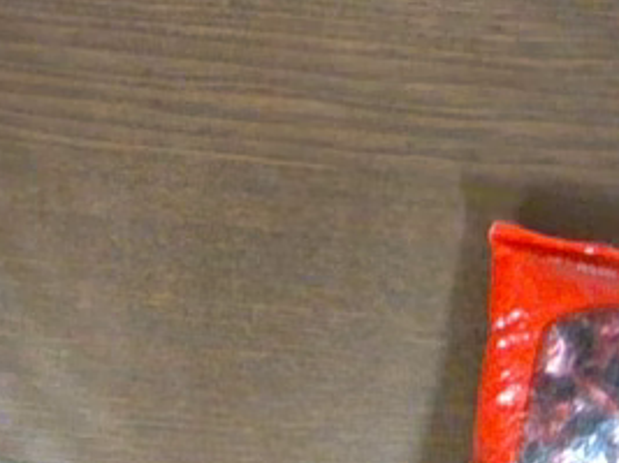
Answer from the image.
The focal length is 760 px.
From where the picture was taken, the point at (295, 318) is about 28 cm away.
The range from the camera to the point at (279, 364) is 29 cm.
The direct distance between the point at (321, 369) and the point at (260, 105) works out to 10 cm.
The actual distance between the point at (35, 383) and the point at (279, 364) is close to 10 cm.
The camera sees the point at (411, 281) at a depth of 28 cm.
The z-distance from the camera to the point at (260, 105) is 27 cm.
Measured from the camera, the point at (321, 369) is 28 cm away.
